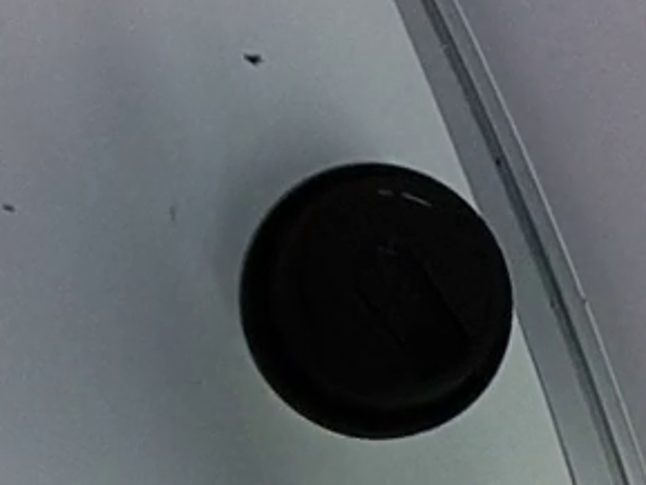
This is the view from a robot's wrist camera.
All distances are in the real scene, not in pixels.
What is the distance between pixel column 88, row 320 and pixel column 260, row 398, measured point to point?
7.7 cm

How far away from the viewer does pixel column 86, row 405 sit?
29.1 cm

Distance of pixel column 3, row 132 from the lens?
31.4 cm

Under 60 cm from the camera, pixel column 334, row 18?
yes

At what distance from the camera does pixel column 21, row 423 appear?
28.5 cm

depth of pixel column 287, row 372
21.2 cm

